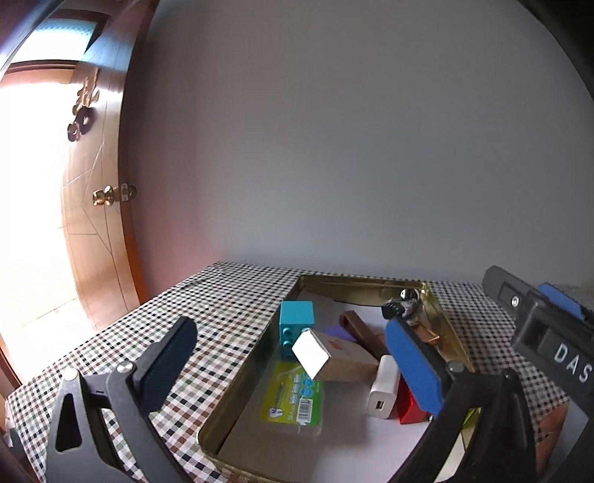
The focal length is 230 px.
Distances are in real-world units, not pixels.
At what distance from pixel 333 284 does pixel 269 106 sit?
0.426m

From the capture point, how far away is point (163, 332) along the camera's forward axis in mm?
279

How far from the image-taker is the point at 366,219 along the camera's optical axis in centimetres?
45.7

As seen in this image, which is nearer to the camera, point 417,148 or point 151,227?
point 417,148

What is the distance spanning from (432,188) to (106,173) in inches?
36.61

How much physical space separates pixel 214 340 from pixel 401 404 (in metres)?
0.233

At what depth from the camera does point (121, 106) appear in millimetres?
465

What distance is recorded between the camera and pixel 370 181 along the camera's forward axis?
0.433 metres

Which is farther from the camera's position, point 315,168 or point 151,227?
point 151,227

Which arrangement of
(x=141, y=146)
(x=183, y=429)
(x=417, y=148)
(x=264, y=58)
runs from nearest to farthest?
1. (x=183, y=429)
2. (x=417, y=148)
3. (x=264, y=58)
4. (x=141, y=146)

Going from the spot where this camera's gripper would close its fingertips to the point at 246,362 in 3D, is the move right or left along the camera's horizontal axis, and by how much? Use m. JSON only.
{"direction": "left", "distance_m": 0.037}

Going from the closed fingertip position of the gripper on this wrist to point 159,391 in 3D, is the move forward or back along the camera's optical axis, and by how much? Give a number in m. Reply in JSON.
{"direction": "back", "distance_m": 0.069}

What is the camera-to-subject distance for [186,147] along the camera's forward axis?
567mm

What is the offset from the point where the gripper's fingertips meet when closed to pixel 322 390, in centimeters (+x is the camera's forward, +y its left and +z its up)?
(3.3, -2.6, -8.0)

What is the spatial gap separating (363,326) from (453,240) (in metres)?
0.320

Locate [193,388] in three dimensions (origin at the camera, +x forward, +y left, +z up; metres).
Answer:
(0.189, 0.101, -0.141)

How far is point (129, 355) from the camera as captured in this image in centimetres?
21.7

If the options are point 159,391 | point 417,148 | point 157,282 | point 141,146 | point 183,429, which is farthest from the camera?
point 157,282

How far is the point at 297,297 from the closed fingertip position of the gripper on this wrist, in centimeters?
20.3

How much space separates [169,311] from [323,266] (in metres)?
0.341

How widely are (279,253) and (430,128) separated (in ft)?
1.480

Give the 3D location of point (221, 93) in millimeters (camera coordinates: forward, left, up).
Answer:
(482, 188, 428)

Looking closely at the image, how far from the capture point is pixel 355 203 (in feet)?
1.497

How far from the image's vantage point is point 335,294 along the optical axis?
344mm

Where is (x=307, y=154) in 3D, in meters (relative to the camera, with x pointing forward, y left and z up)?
(0.463, -0.035, 0.212)

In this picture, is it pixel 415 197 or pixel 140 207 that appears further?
pixel 140 207

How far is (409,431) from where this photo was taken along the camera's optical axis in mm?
126
